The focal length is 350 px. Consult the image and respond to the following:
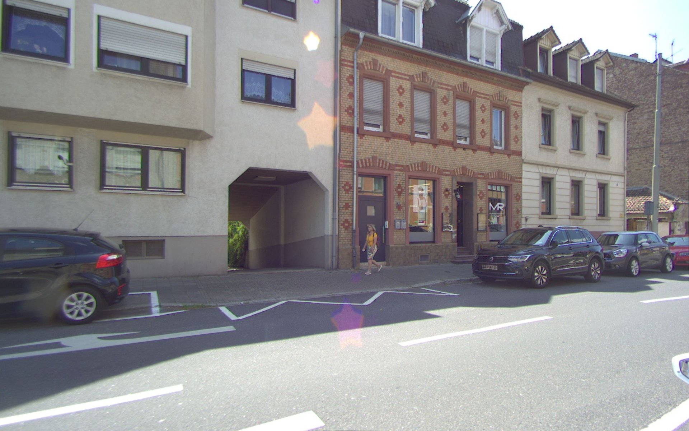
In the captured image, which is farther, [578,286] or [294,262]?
[294,262]

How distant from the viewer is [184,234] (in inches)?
387

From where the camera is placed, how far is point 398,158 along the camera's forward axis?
1315 centimetres

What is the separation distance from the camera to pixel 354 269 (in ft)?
38.9

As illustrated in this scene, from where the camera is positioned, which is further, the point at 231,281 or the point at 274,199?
the point at 274,199

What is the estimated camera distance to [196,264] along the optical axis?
997 centimetres

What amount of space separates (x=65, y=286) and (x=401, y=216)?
10003 millimetres

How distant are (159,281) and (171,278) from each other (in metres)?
0.36

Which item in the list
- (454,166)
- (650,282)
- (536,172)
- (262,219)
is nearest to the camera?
(650,282)

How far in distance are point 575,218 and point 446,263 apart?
9.30 meters

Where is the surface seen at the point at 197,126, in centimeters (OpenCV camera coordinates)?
(-400, -236, 944)

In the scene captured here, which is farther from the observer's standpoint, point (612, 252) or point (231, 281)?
point (612, 252)

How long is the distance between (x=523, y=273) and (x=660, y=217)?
22653 mm

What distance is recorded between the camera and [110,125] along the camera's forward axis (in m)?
8.85

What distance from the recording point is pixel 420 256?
13.7 m

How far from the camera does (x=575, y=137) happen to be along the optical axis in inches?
741

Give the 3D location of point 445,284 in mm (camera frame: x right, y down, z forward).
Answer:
(2793, 1813, 9984)

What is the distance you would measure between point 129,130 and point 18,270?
16.3ft

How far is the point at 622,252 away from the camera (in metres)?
12.1

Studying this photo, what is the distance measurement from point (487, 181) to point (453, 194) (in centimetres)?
260

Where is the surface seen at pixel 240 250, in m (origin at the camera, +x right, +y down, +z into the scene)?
(-6.82, 2.00, 22.60)

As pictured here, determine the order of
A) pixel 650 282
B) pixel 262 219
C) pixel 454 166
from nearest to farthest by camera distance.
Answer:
pixel 650 282, pixel 454 166, pixel 262 219

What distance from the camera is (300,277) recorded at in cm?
1038
